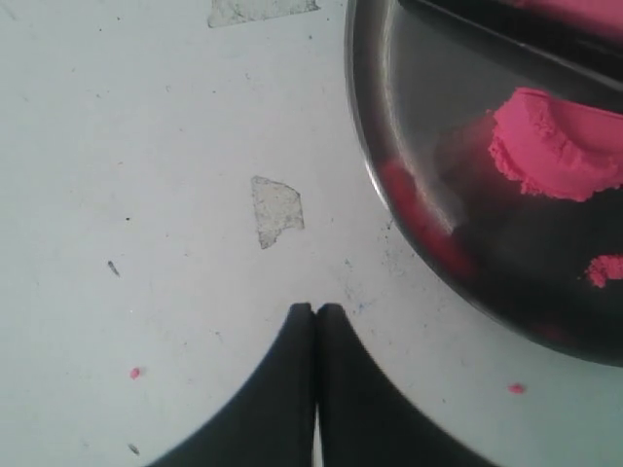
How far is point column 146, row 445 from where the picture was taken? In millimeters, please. Roughly 200 mm
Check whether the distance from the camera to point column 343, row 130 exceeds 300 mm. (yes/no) No
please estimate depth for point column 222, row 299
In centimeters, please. Roughly 20.7 cm
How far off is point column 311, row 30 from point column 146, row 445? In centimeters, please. Roughly 19.2 cm
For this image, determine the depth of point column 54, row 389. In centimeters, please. Roughly 19.9 cm
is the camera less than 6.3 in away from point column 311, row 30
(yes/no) No
